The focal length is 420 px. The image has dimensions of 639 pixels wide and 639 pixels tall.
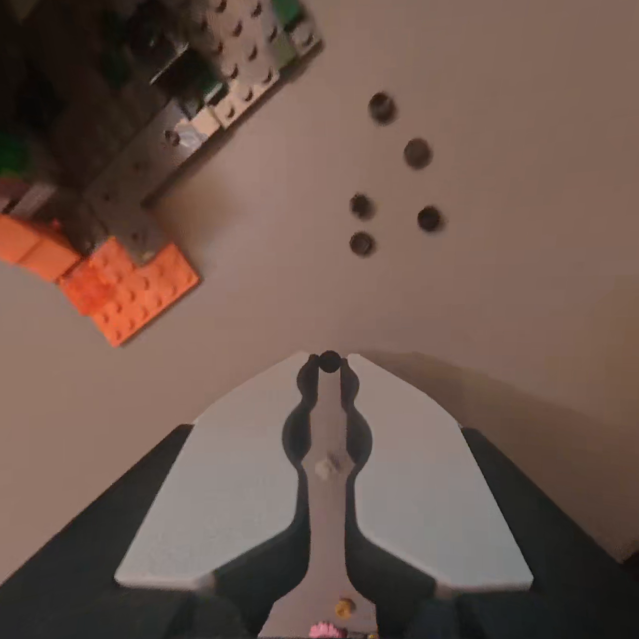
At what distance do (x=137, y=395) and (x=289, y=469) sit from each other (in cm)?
12.6

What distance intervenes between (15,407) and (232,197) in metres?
0.14

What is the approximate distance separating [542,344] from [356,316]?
0.222 ft

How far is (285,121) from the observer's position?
0.15 metres

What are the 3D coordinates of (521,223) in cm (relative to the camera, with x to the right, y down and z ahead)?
(6.8, -3.0, 14.4)

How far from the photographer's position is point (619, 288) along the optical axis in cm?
14.0

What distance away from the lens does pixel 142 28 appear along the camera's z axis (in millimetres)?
139

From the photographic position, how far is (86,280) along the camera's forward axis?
171mm

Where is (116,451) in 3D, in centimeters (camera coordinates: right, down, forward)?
(-9.3, 6.3, 18.8)

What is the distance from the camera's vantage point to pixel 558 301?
0.475 ft

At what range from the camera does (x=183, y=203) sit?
16.6 cm

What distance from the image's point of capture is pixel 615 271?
14.0cm

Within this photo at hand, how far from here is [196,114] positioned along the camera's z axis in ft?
0.51

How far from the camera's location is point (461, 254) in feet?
0.49

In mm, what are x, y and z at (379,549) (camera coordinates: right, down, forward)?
(10, 38, 62)

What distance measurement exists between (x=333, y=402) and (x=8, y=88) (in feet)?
0.52
